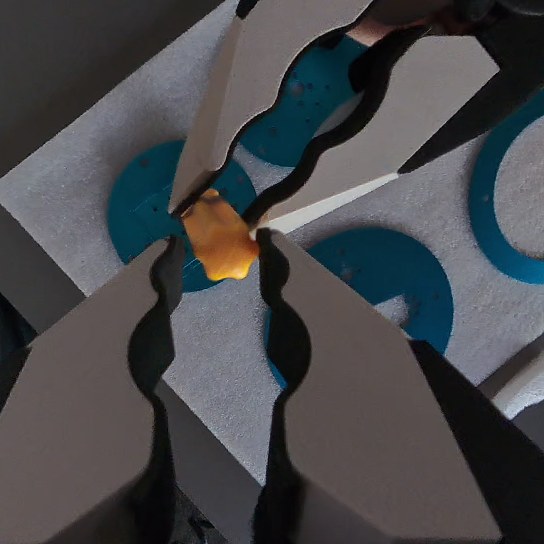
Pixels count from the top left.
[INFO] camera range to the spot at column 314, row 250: 31 cm
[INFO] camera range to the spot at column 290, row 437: 8 cm
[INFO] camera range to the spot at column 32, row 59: 25 cm
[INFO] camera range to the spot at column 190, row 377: 30 cm
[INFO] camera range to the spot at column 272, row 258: 12 cm
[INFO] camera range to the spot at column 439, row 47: 16 cm
